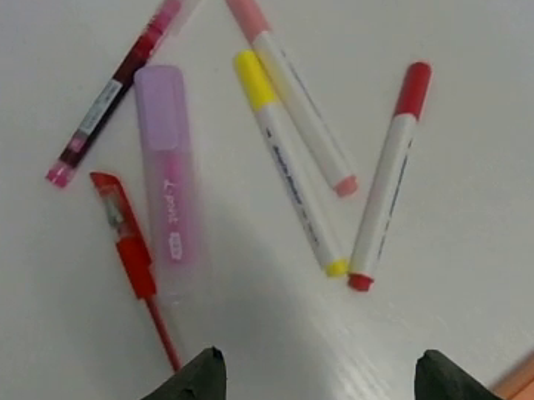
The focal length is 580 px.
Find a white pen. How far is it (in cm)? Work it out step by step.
Pixel: (256, 85)
Edge pixels: (242, 51), (338, 276)
Size in pixels = sqrt((338 - 242)^2 + (276 - 51)^2) = 245 px
Actual size: about 12.3 cm
Depth = focal length * actual size / size in pixels = 580 * 12.3 / 245 = 29.1 cm
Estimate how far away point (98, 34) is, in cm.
29.3
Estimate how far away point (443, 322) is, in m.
0.295
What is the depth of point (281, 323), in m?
0.287
